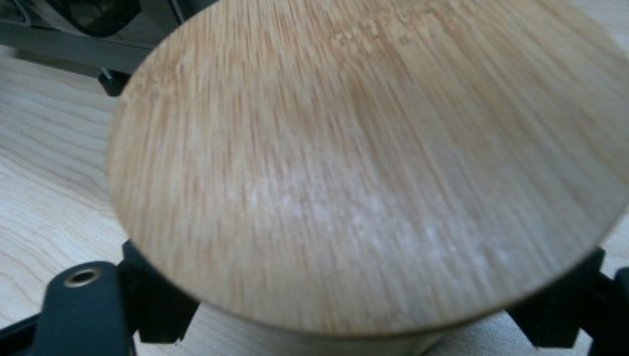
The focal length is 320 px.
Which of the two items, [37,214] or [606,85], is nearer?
[606,85]

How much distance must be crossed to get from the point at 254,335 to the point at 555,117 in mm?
106

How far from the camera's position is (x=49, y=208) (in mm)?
154

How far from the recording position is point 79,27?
12.1cm

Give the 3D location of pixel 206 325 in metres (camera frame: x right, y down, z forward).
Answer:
(-0.038, 0.052, 0.113)

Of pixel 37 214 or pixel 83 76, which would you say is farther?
pixel 83 76

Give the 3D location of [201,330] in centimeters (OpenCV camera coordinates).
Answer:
(-4.0, 5.4, 11.3)

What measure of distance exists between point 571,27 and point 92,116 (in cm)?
22.2

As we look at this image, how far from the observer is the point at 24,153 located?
0.18 meters

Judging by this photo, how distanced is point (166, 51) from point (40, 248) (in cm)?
14.4

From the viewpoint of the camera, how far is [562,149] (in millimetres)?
34

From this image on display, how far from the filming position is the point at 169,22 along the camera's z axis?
0.12 meters

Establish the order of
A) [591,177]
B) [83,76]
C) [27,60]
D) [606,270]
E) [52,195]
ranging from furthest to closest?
[27,60], [83,76], [52,195], [606,270], [591,177]

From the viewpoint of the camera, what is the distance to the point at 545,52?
0.04m

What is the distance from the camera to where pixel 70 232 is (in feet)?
0.47

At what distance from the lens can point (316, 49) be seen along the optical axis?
44 mm
